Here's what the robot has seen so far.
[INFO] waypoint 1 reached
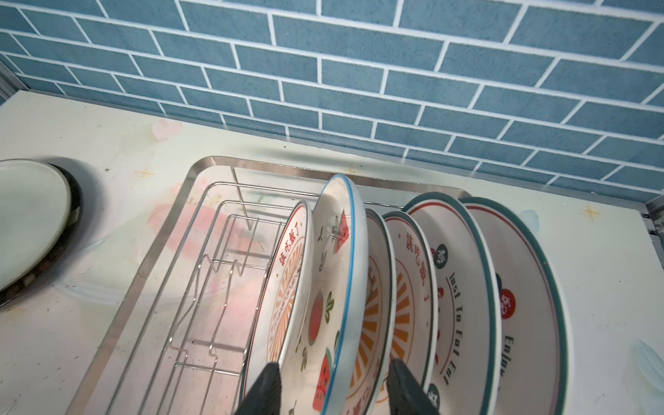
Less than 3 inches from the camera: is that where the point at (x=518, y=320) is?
No.
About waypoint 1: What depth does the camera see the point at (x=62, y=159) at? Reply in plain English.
Approximately 16.8 inches.
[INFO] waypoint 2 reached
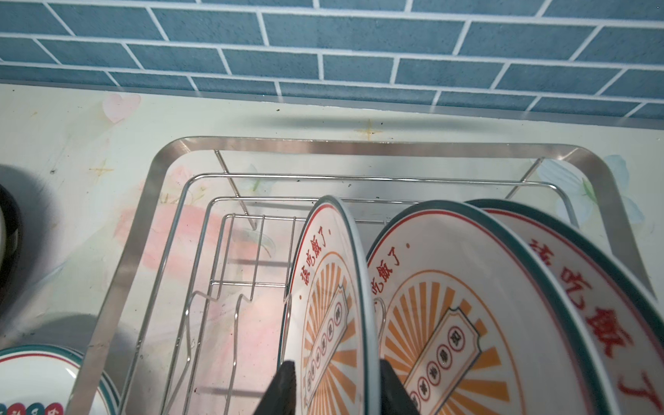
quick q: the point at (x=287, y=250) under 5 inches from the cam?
No.
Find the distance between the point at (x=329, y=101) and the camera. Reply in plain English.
Roughly 14.3 inches from the viewpoint.
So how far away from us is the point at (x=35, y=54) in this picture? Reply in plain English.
Roughly 14.6 inches from the viewpoint.
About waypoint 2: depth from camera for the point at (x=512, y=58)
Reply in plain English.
Approximately 12.0 inches.
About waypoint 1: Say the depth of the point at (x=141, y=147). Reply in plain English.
Approximately 17.6 inches.
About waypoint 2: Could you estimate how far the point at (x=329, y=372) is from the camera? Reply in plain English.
Approximately 5.1 inches.
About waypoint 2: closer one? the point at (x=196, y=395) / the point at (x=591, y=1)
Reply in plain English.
the point at (x=196, y=395)
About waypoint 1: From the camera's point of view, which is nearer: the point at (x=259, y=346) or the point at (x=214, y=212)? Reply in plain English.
The point at (x=259, y=346) is closest.
